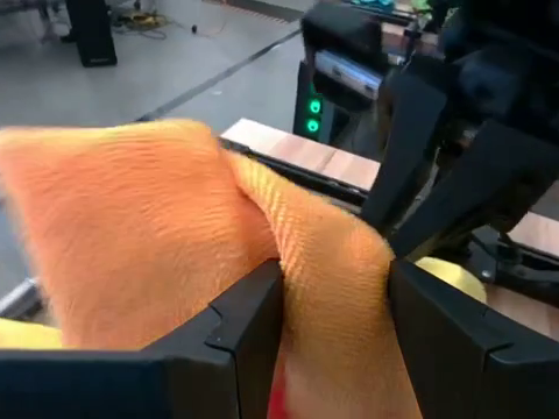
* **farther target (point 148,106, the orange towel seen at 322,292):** point 148,106
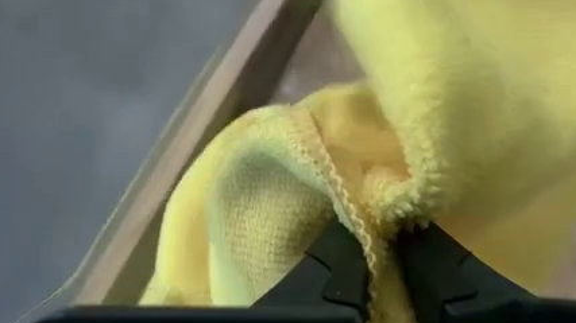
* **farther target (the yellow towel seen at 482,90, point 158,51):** point 158,51
